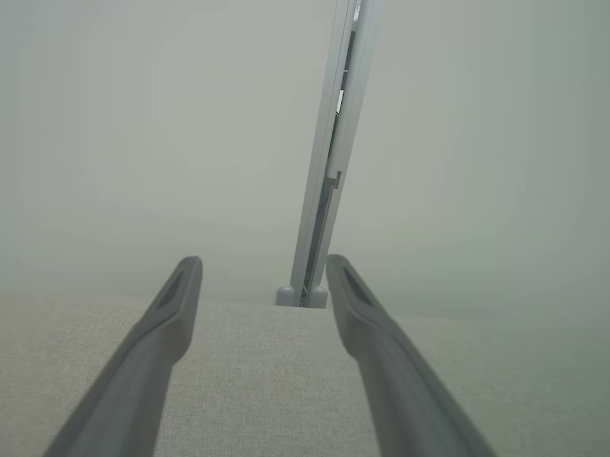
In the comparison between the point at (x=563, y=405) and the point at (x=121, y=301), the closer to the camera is the point at (x=563, y=405).
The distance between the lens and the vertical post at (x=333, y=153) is 25.8 inches.
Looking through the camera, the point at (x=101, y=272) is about 25.9 inches away.
